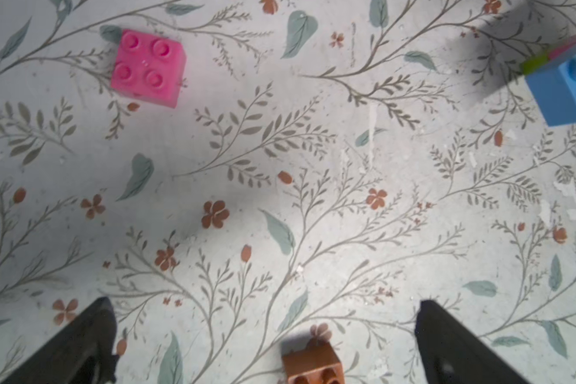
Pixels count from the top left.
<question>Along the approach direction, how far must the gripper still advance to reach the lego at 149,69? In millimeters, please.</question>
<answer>Looks like 97 millimeters.</answer>
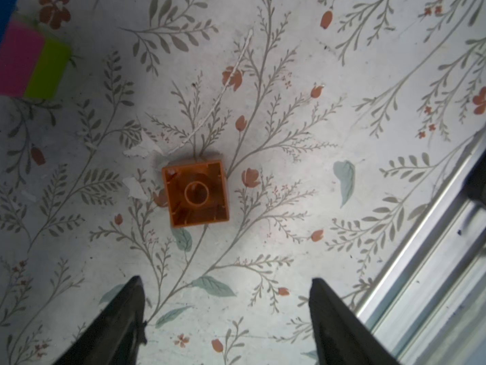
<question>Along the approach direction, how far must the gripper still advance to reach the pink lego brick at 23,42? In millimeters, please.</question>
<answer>Looks like 54 millimeters.</answer>
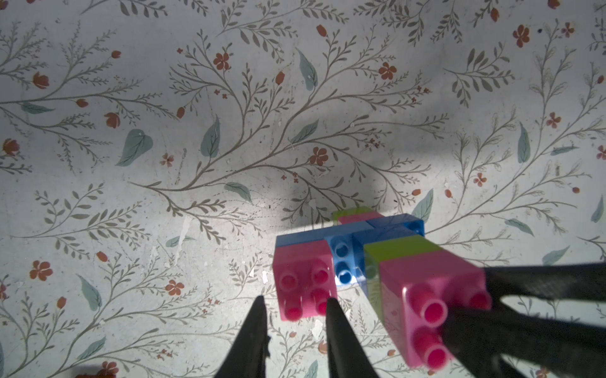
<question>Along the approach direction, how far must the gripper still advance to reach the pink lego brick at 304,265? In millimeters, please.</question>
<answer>Looks like 18 millimeters.</answer>
